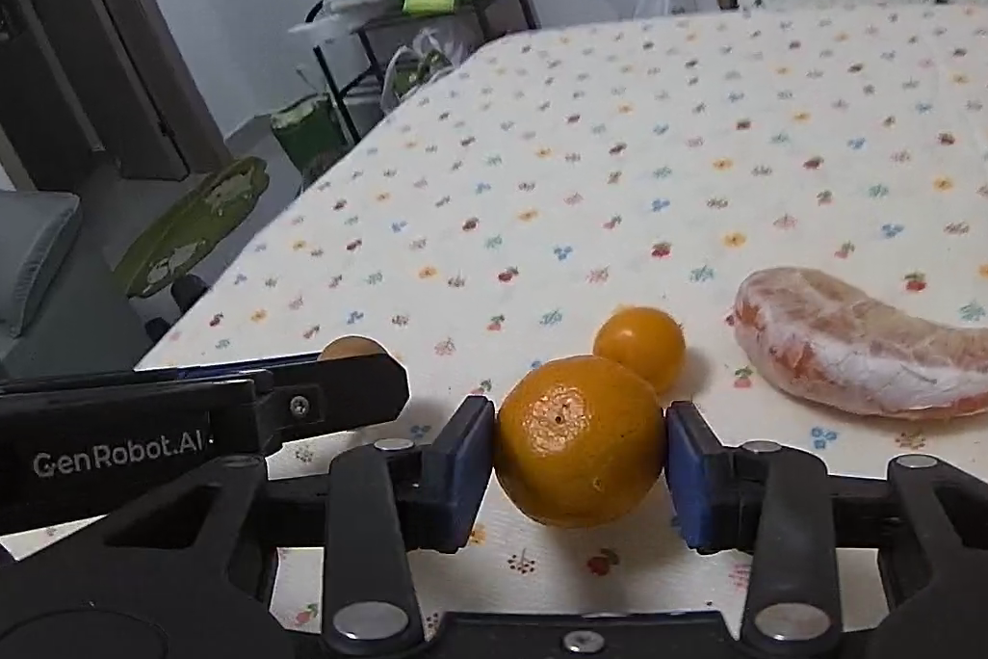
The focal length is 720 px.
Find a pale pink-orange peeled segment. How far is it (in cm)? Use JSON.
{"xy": [886, 354], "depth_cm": 16.3}
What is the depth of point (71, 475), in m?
0.091
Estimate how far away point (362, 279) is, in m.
0.291
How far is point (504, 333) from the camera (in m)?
0.241
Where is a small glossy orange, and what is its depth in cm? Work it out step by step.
Position in the image: (640, 346)
Edge pixels: (608, 318), (682, 368)
Apparent span = √((682 − 608)² + (368 − 318)²) = 89 px
Physical span ≈ 2.5 cm
Depth = focal length × physical span ÷ apparent span = 720 × 2.5 ÷ 89 = 20.2 cm
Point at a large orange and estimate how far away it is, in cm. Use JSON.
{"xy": [581, 440], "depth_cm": 12.3}
